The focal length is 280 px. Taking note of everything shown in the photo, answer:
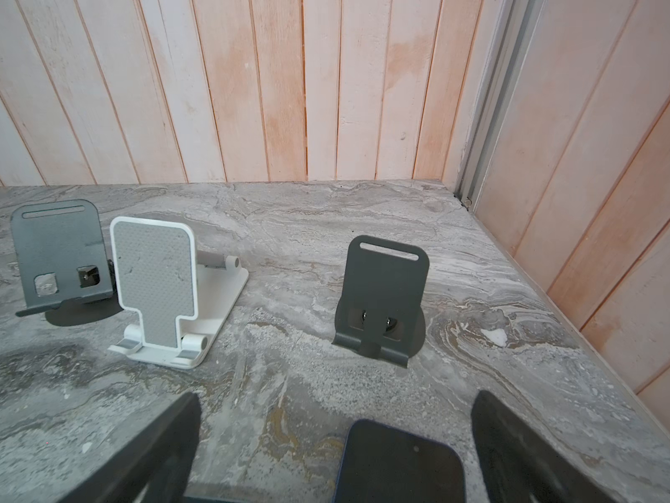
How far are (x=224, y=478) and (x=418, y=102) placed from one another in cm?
48.0

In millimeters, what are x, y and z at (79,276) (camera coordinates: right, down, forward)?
(-217, 19, 239)

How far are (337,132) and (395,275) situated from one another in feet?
1.050

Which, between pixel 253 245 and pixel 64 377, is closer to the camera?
pixel 64 377

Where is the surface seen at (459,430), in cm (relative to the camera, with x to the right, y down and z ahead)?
(8.6, 11.5, 19.5)

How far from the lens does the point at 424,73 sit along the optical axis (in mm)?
416

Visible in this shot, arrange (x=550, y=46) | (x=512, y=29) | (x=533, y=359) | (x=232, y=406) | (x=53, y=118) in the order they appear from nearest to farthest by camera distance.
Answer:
(x=232, y=406)
(x=533, y=359)
(x=550, y=46)
(x=512, y=29)
(x=53, y=118)

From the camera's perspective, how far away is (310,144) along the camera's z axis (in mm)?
459

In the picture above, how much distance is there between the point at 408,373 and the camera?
0.226 metres

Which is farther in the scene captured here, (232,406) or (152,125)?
(152,125)

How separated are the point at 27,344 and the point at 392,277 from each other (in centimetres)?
30.8

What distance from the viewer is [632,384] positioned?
0.272m

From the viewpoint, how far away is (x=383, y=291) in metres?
0.209

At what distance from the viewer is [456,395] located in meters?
0.214

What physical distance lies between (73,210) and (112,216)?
0.175m

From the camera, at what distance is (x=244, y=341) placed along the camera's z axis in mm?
242

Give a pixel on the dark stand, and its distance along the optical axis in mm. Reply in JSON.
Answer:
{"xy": [381, 296], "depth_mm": 211}

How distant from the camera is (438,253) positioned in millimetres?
342
